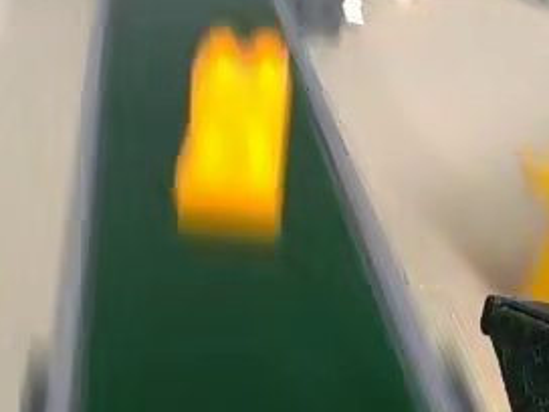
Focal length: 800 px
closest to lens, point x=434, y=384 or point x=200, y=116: point x=434, y=384
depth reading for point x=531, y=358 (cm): 10
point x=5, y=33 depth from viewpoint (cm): 54
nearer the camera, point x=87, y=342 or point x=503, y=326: point x=503, y=326
